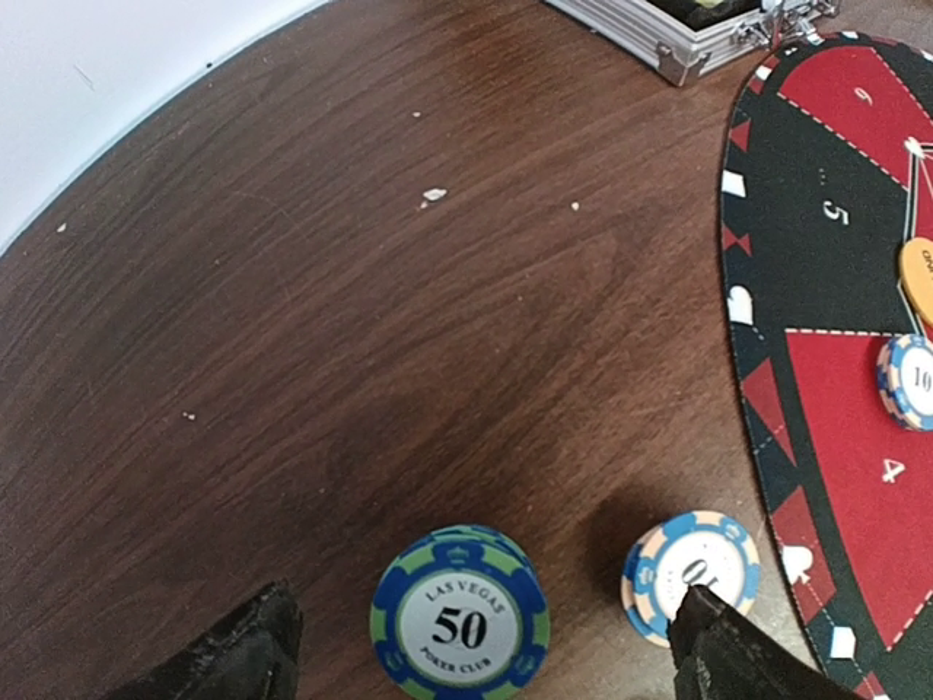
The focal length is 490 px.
Is 3 cm more than the distance from the fingertips to the blue-white chip seen at (704, 547)?
[A] Yes [B] No
[B] No
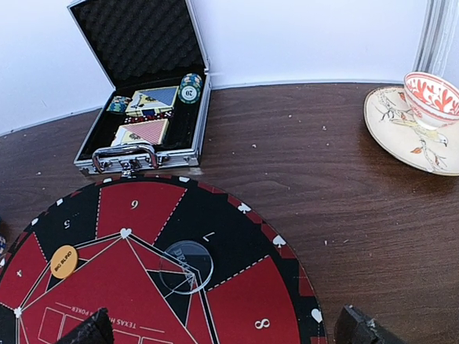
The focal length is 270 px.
Is 20 cm more than the distance from the fingertips to the metal case seen at (129, 159)?
[A] Yes [B] No
[B] No
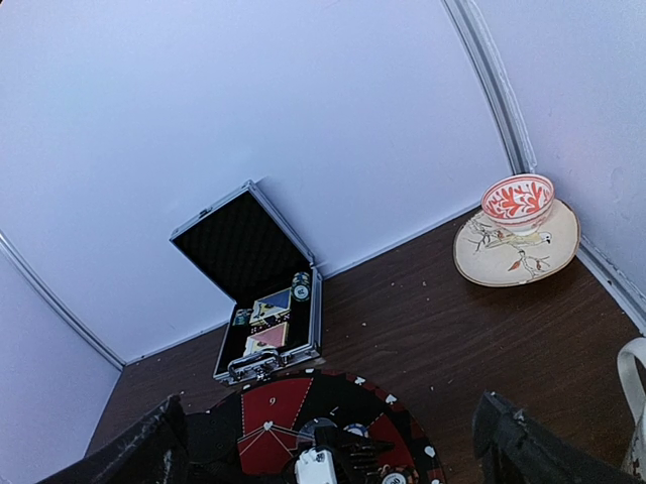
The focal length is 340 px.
Is 90 cm more than the distance from the fingertips to the saucer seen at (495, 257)?
[A] Yes [B] No
[A] Yes
